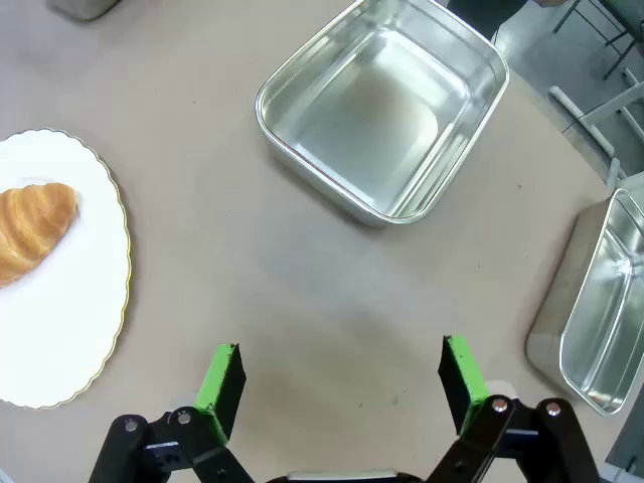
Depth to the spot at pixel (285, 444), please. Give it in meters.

The camera is 0.233 m from the spot at pixel (285, 444).

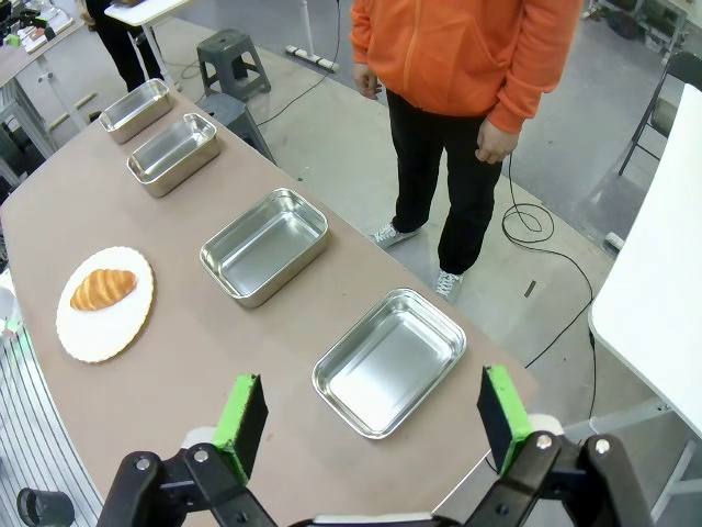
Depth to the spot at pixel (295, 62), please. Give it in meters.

The camera is 2.489 m from the spot at pixel (295, 62).

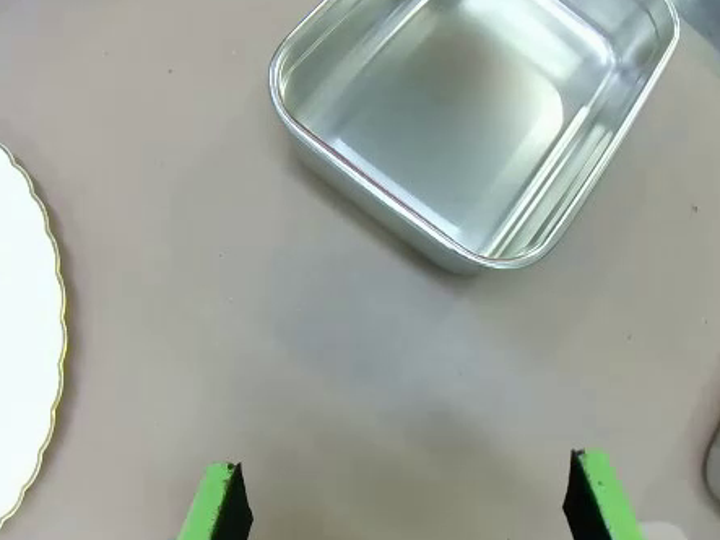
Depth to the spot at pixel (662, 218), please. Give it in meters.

The camera is 0.278 m from the spot at pixel (662, 218).

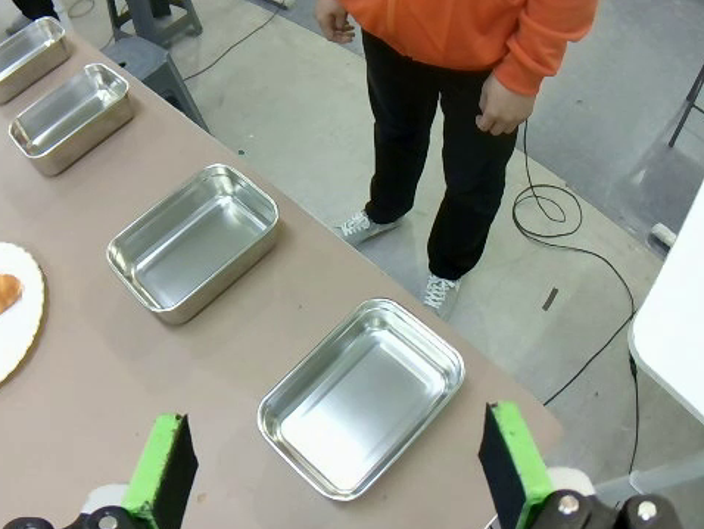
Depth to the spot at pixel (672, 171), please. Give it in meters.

The camera is 1.877 m from the spot at pixel (672, 171).

